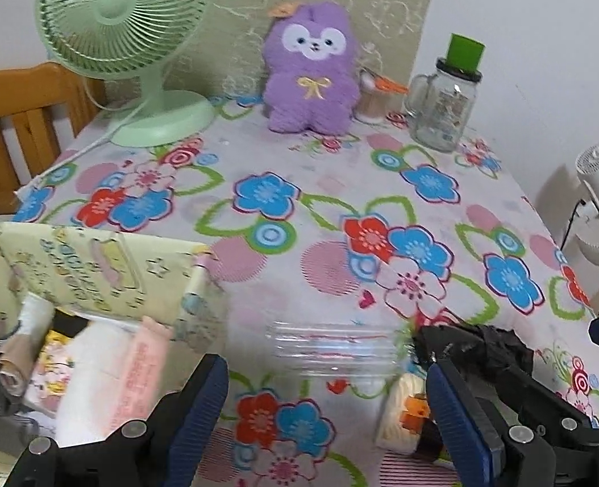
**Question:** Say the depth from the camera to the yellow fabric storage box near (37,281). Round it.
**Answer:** 21 centimetres

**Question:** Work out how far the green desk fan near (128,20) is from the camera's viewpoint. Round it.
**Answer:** 29 centimetres

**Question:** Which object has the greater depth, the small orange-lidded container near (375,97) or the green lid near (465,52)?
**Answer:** the small orange-lidded container

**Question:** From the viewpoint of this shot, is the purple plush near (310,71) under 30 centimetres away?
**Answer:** no

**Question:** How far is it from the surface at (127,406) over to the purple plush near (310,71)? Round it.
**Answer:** 45 centimetres

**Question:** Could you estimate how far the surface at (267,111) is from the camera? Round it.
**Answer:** 55 centimetres

